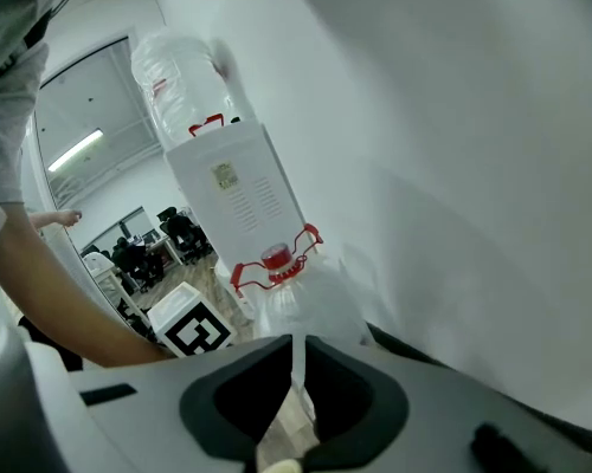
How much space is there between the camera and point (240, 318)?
44.19 inches

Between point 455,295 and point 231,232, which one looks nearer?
point 455,295

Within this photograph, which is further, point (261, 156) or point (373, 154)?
point (261, 156)

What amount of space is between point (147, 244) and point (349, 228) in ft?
15.42

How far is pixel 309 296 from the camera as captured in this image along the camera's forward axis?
0.35m

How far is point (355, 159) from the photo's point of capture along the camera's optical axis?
0.31 m

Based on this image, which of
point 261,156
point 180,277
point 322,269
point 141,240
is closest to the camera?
point 322,269

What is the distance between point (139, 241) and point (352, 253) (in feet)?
14.90

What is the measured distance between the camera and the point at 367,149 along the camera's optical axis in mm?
276

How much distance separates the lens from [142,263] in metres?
3.12

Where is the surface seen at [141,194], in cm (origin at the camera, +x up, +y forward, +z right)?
(100.3, 328.5, -346.0)

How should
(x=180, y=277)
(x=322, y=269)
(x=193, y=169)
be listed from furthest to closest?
(x=180, y=277) > (x=193, y=169) > (x=322, y=269)

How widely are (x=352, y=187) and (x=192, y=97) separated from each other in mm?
542

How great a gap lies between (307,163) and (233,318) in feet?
3.78

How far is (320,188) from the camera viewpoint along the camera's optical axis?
17.36 inches

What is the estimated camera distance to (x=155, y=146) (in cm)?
325.5

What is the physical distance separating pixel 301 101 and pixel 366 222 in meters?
0.29

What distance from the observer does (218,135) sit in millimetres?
448

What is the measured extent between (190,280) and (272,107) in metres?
2.64

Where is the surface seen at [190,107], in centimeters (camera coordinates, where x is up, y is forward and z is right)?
(39.6, 43.6, -31.6)

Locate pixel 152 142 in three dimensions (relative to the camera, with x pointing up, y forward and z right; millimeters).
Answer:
(2177, 3195, -3218)

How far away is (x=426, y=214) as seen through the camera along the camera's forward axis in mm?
242

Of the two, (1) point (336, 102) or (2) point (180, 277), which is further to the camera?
(2) point (180, 277)
